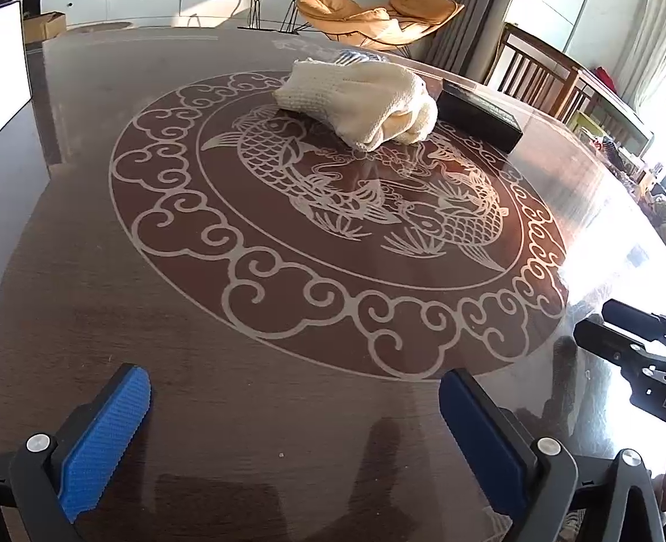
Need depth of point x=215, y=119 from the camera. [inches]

8.8 in

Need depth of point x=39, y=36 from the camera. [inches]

52.9 in

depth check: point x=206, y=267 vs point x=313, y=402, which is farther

Point x=206, y=267

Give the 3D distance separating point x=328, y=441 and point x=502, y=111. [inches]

15.5 in

